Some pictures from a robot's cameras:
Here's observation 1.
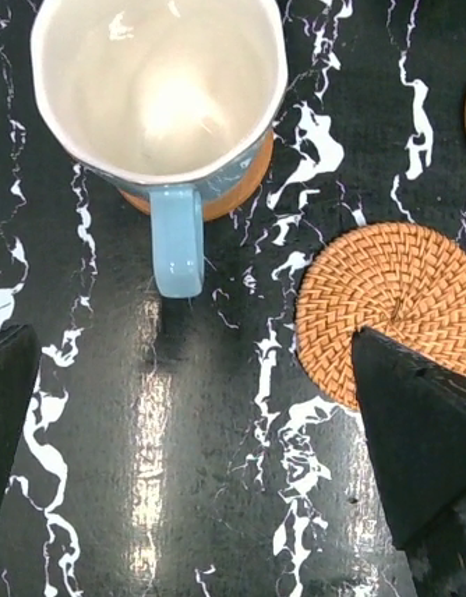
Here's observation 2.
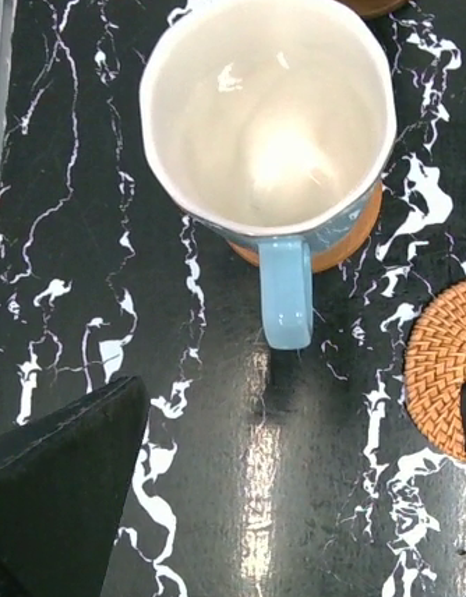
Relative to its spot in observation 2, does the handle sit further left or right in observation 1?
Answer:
Left
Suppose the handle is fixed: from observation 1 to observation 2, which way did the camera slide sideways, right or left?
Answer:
Left
